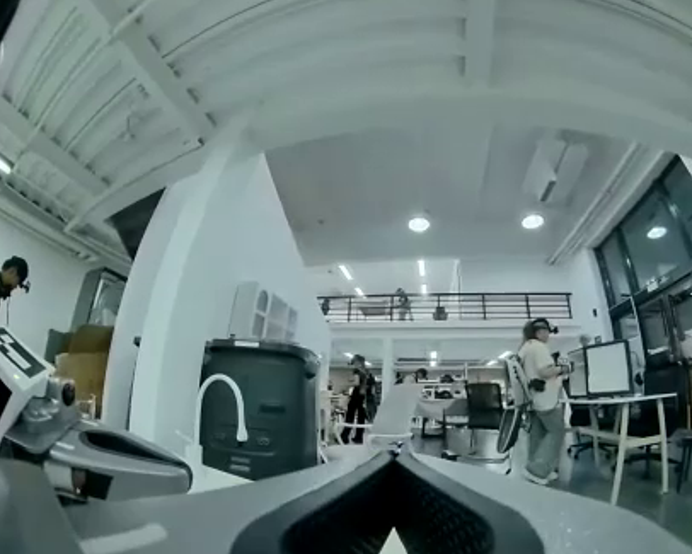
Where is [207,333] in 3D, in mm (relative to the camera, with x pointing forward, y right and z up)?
(1257, -715, -260)

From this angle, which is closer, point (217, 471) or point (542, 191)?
point (217, 471)

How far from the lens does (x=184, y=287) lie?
3.795 feet

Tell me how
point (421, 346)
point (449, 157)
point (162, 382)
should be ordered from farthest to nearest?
point (421, 346)
point (449, 157)
point (162, 382)

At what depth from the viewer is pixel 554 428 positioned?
4.765 ft

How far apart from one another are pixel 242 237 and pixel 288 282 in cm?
107.6

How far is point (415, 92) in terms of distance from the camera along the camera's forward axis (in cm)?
132.1

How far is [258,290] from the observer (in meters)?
2.76

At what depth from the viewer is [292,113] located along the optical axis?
1554mm

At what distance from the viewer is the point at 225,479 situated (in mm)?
628

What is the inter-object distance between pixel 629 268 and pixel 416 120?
565.3cm

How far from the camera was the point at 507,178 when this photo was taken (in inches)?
192.39

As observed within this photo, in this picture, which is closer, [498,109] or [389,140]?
[498,109]

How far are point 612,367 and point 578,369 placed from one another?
36.8 cm

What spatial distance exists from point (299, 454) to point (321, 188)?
5.82m

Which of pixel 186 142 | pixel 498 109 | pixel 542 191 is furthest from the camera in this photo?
pixel 542 191

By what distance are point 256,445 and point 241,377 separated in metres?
0.33

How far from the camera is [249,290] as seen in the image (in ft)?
9.06

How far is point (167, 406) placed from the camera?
94.7 centimetres

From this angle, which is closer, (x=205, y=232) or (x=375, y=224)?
(x=205, y=232)

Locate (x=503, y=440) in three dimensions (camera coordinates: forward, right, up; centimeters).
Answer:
(164.0, 132.4, -137.1)

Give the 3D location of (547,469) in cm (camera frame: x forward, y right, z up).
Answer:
(133.9, 165.1, -155.9)

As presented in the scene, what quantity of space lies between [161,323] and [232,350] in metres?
0.35
